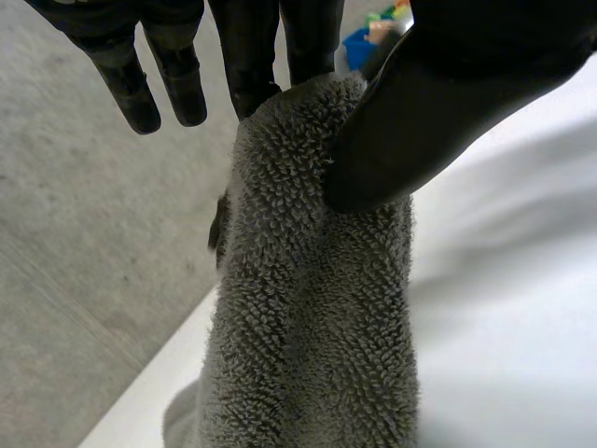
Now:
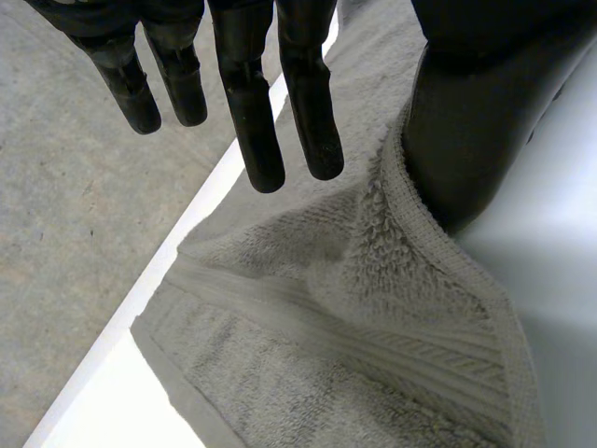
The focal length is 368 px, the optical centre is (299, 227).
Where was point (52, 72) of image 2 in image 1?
[9, 284]
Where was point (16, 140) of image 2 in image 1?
out of view
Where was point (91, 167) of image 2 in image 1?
[18, 373]
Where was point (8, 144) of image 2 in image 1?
out of view
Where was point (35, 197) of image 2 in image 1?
out of view
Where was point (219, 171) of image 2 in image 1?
[147, 378]
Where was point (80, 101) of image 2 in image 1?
[27, 309]
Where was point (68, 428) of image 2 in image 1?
out of view
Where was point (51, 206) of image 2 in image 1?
out of view
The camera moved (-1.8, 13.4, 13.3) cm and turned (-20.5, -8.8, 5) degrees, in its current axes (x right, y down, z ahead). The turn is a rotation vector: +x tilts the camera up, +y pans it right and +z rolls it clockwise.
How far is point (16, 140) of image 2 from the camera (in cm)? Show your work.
Same point in image 1: out of view, so can't triangulate
Estimated depth ~ 52.3 cm
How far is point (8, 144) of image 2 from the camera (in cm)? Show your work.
Same point in image 1: out of view, so can't triangulate
Estimated depth ~ 51.8 cm
